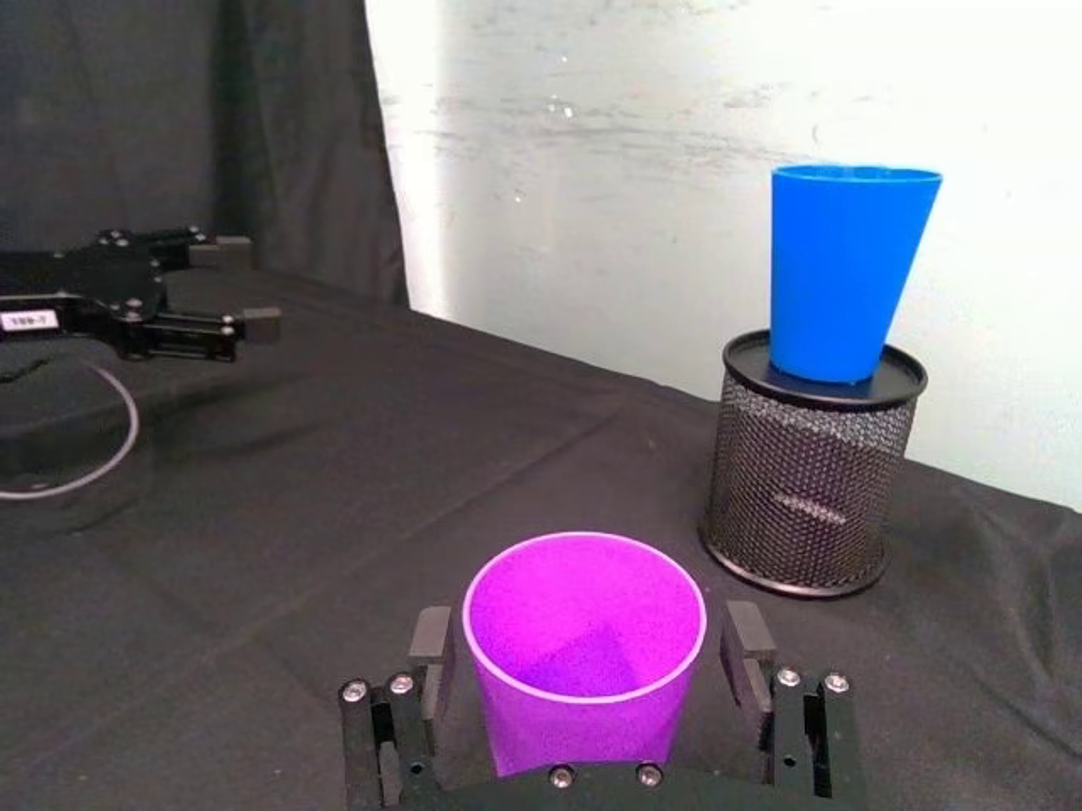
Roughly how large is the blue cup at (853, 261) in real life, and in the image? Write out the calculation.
Actual span: about 9.3 cm
Edge pixels: (850, 383), (857, 167)
Span in the image = sqrt((857 - 850)^2 + (383 - 167)^2) = 216 px
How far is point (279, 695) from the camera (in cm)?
24.4
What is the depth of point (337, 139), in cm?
89.5
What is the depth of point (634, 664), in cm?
20.8
